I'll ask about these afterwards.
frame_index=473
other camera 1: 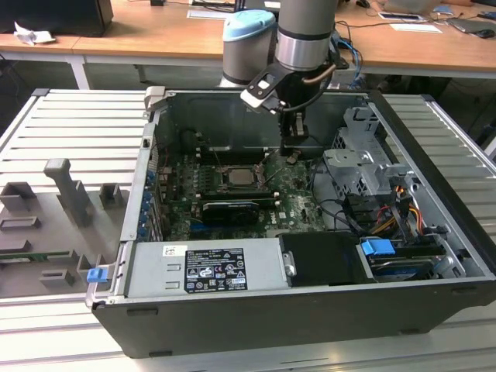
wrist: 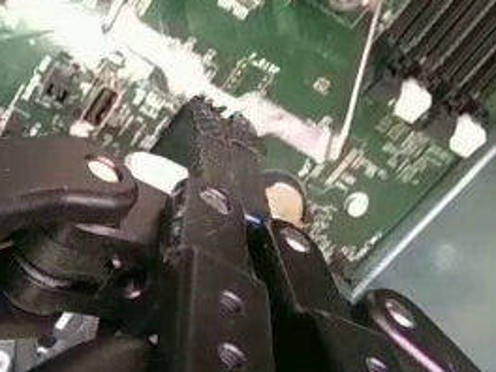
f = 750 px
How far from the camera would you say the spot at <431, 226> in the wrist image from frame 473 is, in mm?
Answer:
241
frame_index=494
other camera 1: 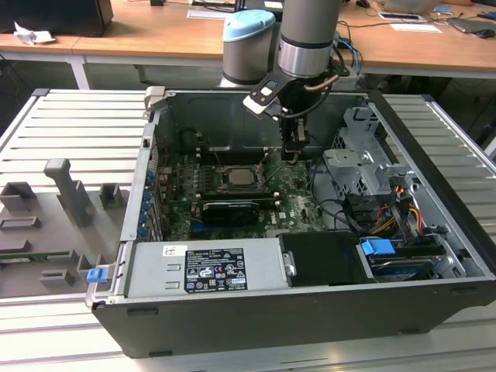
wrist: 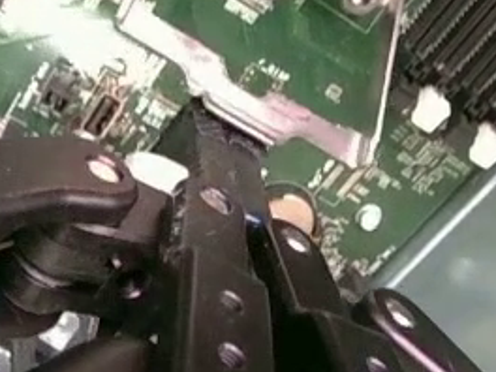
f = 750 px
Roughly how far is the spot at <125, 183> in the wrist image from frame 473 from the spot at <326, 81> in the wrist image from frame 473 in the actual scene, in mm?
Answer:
121
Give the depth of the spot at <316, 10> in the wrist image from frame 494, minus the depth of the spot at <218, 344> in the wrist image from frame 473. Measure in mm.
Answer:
118
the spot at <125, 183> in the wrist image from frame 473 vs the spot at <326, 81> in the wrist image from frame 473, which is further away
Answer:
spot at <326, 81> in the wrist image from frame 473
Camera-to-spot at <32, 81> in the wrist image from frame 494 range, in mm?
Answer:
204
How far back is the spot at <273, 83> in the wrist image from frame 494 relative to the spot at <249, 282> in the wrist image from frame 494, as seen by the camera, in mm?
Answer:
110
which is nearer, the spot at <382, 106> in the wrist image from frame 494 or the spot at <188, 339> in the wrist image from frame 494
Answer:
spot at <188, 339> in the wrist image from frame 494
